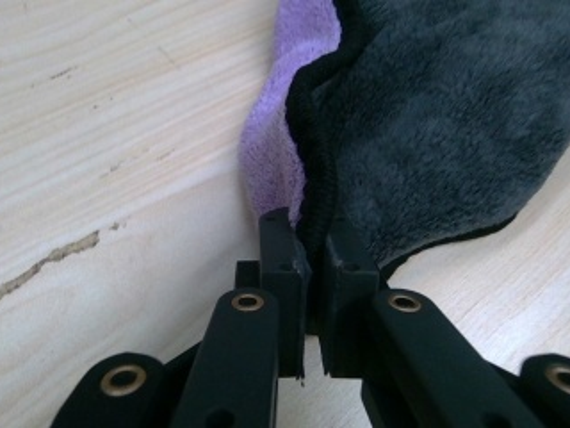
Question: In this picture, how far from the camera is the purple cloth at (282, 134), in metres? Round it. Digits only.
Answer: 0.13

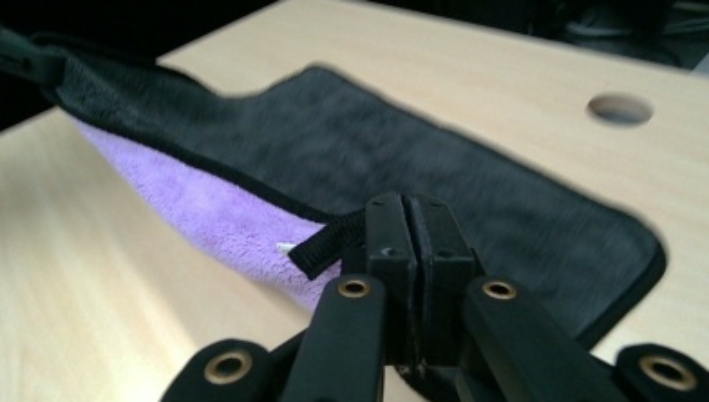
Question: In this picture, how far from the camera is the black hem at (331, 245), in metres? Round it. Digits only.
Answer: 0.14

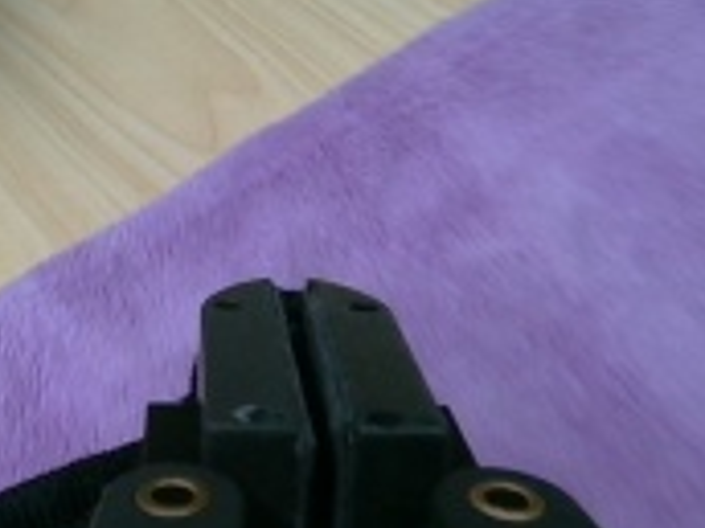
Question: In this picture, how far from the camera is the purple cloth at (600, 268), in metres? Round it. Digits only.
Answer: 0.19

